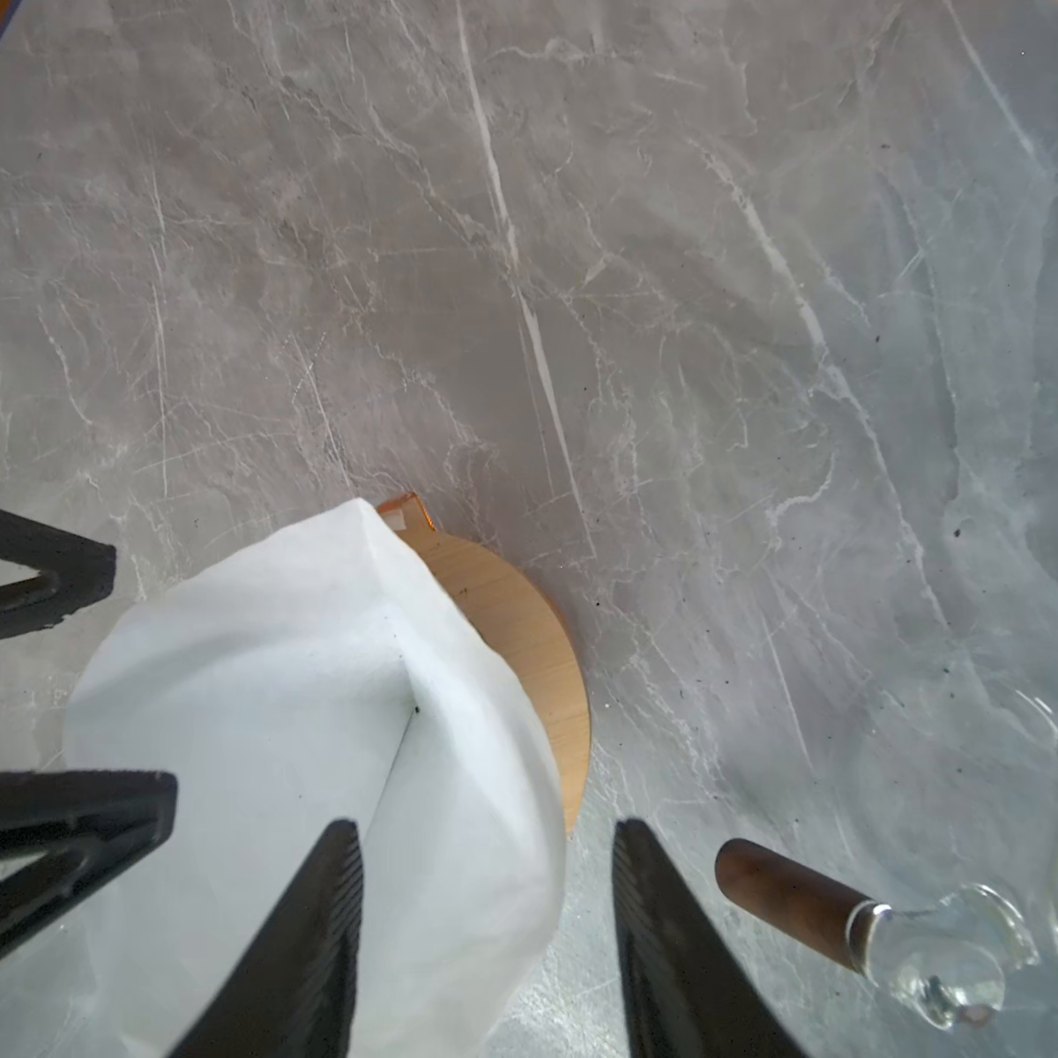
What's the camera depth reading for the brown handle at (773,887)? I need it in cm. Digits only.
20.3
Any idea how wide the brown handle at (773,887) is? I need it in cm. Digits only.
2.1
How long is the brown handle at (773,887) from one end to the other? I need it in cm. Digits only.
6.0
